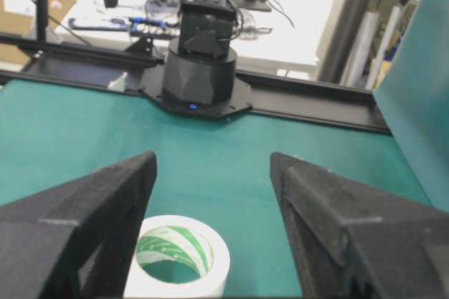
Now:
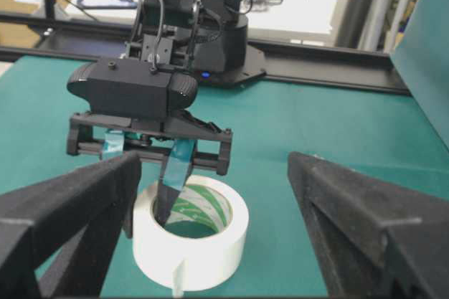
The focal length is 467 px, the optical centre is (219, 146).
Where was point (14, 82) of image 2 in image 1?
[2, 107]
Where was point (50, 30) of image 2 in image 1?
[40, 52]
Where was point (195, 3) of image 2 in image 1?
moved
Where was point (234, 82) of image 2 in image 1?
[221, 115]
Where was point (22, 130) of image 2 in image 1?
[8, 158]
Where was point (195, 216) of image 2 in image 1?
[176, 255]
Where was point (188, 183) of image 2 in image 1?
[171, 224]
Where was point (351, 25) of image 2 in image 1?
[337, 51]
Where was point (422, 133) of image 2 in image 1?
[400, 174]
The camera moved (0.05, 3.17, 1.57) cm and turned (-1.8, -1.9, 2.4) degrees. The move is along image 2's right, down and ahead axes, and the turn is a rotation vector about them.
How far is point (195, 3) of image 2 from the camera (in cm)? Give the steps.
Same point in image 1: it moved, so can't triangulate
Depth ≈ 41.9 cm
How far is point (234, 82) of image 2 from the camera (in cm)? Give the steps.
Same point in image 1: (221, 115)
Lens distortion: small
With the camera's turn undone = (221, 115) rotated by (1.8, 1.9, -2.4) degrees = (235, 100)
Disparity in y = 100 - 82 = 18 px
Pixels from centre = 100 - 146 = -46 px
Depth = (focal length * move down - pixels from centre * move ahead) / disparity = (467 * 3.17 - (-46) * 1.57) / 18 = (1480.39 - (-72.22)) / 18 = 1552.61 / 18 = 86.3 cm
